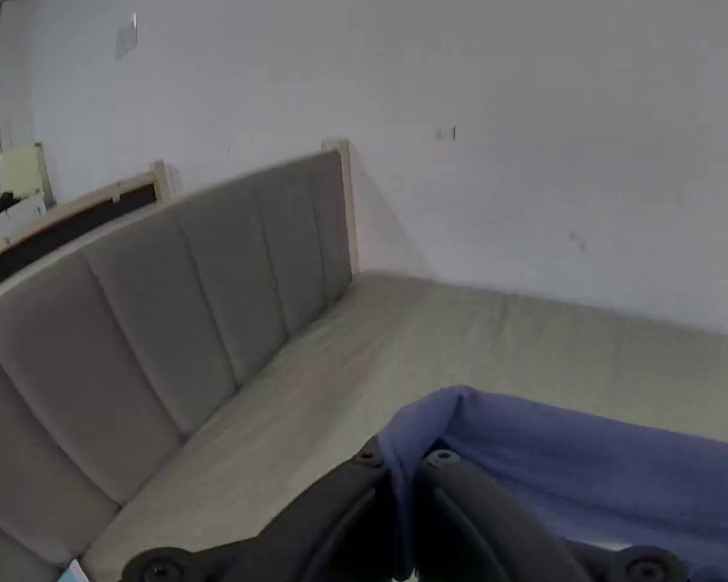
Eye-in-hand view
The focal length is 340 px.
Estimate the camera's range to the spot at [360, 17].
That's 66.0cm.
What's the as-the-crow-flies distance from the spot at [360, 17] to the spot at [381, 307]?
72.8cm or so.
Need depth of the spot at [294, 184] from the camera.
I'd say 68.2cm.
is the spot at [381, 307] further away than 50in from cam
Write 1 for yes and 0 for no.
0
